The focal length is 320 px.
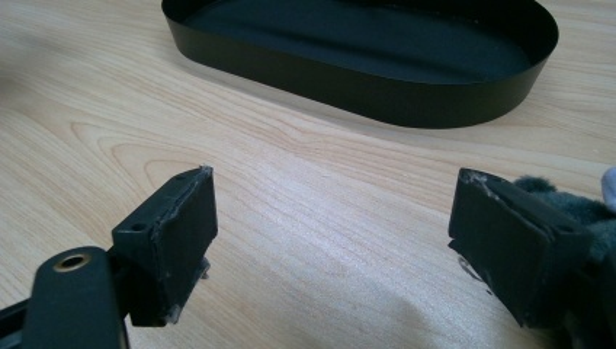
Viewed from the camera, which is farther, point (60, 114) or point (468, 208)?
point (60, 114)

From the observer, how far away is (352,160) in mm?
170

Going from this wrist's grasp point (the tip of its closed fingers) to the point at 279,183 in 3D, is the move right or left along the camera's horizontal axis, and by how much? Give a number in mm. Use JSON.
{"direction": "left", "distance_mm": 23}

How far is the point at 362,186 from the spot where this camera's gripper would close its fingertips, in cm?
4.9

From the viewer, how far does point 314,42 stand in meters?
0.254

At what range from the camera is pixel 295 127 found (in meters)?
0.191

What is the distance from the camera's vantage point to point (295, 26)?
0.275 meters

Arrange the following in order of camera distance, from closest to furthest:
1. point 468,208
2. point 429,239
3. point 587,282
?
1. point 587,282
2. point 468,208
3. point 429,239

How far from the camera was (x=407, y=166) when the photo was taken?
0.165m

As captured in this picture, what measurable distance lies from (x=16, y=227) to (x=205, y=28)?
211 mm

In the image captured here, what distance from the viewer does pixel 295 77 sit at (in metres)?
0.201

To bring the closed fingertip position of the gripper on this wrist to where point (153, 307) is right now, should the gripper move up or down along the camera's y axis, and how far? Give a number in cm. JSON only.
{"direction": "down", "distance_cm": 2.2}

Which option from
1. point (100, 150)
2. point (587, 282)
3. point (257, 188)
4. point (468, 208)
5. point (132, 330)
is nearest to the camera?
point (587, 282)

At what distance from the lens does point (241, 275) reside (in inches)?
5.18

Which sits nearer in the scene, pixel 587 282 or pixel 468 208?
pixel 587 282

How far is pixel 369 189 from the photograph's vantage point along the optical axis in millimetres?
156

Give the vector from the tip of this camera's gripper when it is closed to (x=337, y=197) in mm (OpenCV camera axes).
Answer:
(6, 5, 42)

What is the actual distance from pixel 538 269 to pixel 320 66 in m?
0.151

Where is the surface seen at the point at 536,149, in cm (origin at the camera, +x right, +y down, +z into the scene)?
(12.2, -1.3, 16.7)

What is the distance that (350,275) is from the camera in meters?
0.129

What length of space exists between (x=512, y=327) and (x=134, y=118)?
229mm

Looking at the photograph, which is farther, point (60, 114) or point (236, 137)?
point (60, 114)

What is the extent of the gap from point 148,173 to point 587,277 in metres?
0.182

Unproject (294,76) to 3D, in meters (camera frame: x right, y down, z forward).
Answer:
(-0.008, -0.062, 0.201)

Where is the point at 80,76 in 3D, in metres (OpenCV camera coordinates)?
(-0.179, -0.077, 0.247)

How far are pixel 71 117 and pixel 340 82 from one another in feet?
0.597

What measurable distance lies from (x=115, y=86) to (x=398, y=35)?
22.2 cm
